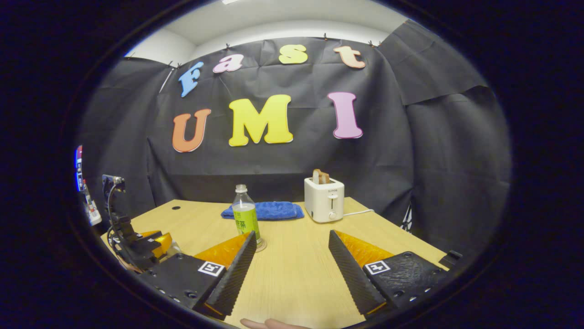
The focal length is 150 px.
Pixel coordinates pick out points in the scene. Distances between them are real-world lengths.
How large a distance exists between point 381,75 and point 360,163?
0.689 m

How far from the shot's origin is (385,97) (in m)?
0.648

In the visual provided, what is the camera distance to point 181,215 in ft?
1.733

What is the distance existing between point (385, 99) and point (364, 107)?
166 millimetres

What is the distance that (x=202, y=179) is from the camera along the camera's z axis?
0.760m

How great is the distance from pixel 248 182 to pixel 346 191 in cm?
53.2

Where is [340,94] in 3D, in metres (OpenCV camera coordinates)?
(0.260, -0.463, 0.695)

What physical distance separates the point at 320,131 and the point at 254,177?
17.24 inches

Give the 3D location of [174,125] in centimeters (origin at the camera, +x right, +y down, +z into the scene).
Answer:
(-88.8, -35.3, 76.5)

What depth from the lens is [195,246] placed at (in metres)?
0.318

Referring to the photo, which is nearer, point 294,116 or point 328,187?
point 328,187

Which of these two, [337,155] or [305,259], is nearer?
[305,259]

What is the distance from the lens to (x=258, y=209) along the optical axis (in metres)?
0.623

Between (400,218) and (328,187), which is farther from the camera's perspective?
(400,218)

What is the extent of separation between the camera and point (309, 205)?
0.587 meters

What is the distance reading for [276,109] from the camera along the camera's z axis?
749mm

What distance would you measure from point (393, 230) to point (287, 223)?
39.1 centimetres

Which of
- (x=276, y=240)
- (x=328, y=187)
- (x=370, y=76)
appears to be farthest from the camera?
(x=370, y=76)

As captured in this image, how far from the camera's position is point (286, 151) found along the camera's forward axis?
747mm

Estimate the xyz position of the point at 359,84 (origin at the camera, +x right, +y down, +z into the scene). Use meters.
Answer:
(0.395, -0.569, 0.678)

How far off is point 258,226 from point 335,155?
523 millimetres

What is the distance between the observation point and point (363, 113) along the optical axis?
692 mm

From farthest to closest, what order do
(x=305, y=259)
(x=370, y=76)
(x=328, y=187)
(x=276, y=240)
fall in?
(x=370, y=76), (x=328, y=187), (x=276, y=240), (x=305, y=259)
